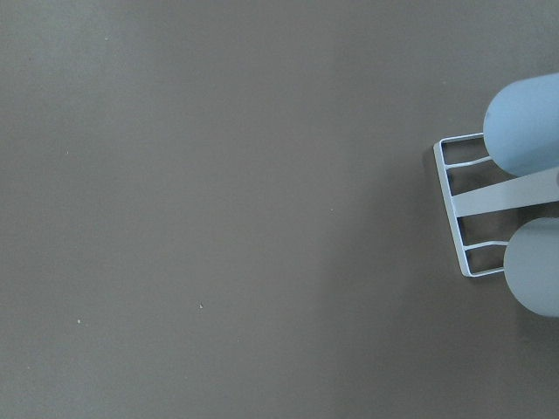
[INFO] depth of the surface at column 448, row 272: 38 cm
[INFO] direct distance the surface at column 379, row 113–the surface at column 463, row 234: 14 cm
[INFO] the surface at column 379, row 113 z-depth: 40 cm
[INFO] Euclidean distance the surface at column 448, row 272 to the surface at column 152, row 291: 28 cm
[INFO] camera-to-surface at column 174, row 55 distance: 40 cm
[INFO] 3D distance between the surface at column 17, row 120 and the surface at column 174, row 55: 16 cm
